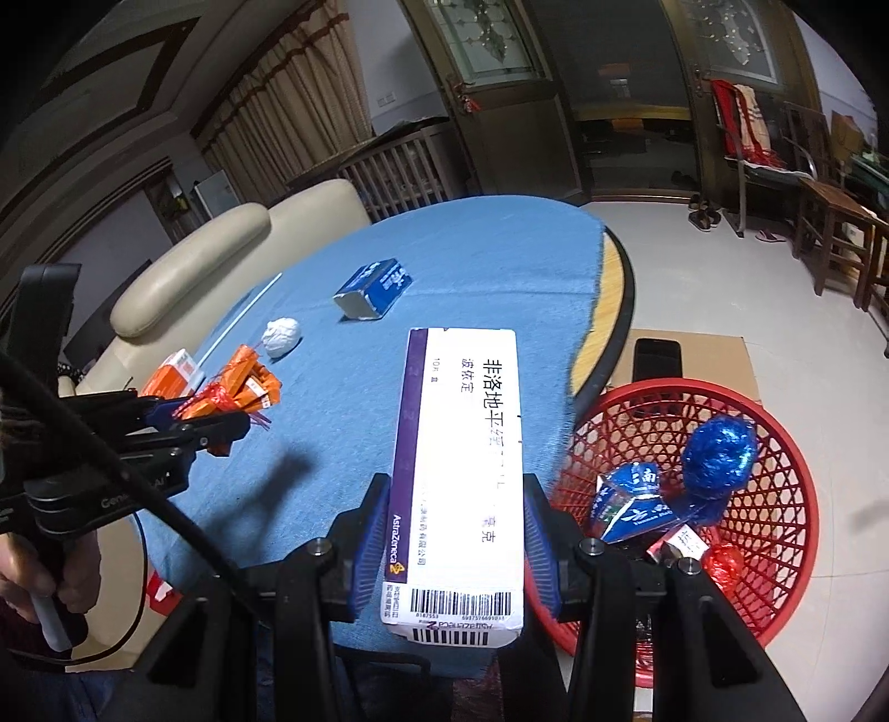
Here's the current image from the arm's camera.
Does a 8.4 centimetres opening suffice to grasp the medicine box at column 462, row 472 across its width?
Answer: yes
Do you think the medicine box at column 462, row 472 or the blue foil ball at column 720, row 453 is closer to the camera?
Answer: the medicine box
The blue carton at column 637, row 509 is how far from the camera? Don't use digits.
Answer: twenty-five centimetres
